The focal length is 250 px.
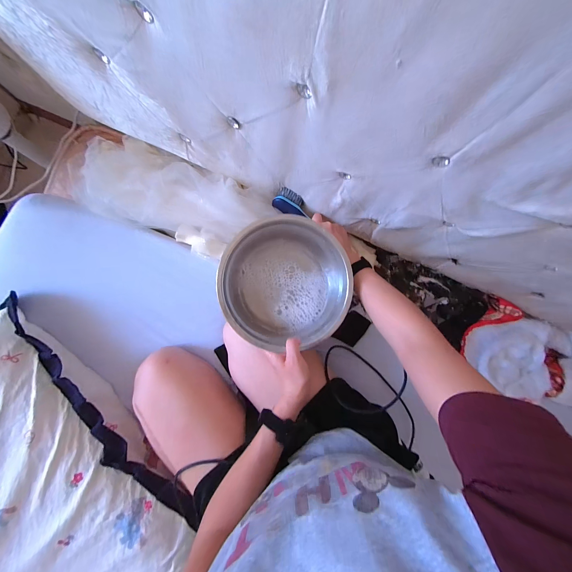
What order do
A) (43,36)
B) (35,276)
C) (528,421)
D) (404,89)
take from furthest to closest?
1. (35,276)
2. (43,36)
3. (404,89)
4. (528,421)

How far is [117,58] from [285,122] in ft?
0.826

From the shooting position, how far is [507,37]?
19.8 cm

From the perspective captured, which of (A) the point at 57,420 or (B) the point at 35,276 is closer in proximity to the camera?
(A) the point at 57,420

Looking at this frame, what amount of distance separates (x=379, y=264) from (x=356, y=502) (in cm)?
51.2

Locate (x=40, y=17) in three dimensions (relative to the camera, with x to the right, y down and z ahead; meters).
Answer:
(-0.321, -0.351, 0.327)

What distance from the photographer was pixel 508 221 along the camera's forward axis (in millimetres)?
392

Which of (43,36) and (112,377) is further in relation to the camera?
(112,377)

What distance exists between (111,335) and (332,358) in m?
0.474

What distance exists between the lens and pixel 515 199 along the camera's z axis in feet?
1.134

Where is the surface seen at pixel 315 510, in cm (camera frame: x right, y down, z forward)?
(2.7, 20.4, 22.8)

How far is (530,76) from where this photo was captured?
21.7 centimetres

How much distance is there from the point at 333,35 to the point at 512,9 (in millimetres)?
140

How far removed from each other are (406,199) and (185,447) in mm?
574

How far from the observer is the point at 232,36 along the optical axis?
27.7cm

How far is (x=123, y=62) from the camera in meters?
0.354

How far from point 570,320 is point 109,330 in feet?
3.764

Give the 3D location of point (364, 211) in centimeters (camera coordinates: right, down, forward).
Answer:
(15.5, -14.8, 49.5)

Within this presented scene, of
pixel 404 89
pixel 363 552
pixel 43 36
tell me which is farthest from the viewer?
pixel 43 36

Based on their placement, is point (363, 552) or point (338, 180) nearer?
point (363, 552)

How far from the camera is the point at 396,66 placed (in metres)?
0.247

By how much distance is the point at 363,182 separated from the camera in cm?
41.3

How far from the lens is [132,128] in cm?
48.8
